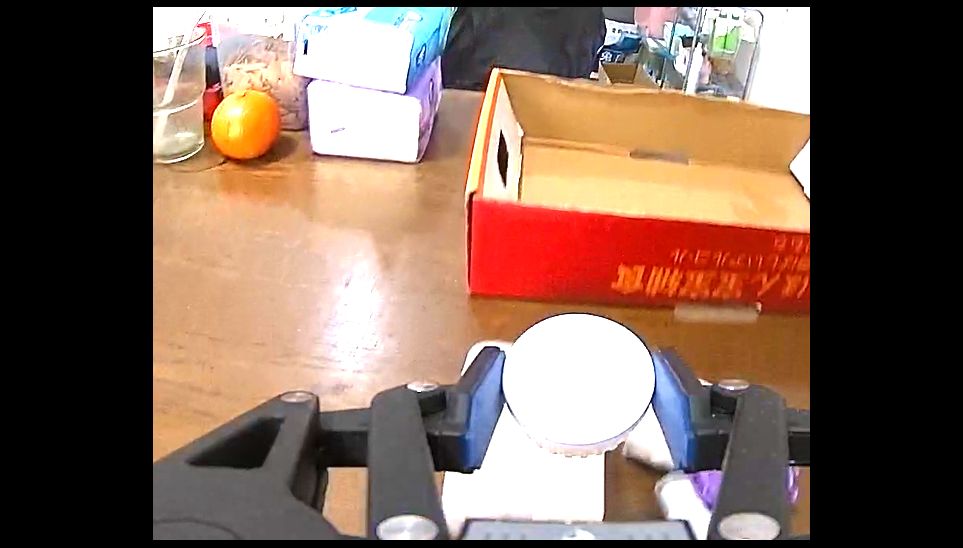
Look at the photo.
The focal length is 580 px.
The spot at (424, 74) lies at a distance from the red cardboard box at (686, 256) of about 28.6 cm.
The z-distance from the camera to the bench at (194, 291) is 34.3 cm.
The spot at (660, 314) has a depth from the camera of 35.1 cm.
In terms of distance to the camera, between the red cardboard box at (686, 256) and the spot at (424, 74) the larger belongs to the spot at (424, 74).
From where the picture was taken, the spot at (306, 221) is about 40.9 cm away.
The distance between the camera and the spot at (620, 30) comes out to 269.1 cm.
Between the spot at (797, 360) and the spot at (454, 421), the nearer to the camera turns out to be the spot at (454, 421).
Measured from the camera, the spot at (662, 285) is 33.9 cm away.
